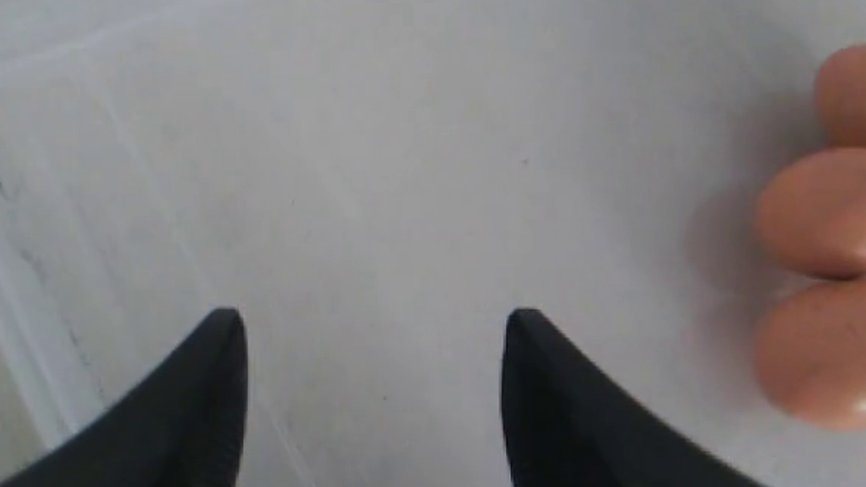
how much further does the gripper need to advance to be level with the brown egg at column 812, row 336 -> 83 mm
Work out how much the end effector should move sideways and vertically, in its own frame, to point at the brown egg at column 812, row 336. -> right by 126 mm, down by 51 mm
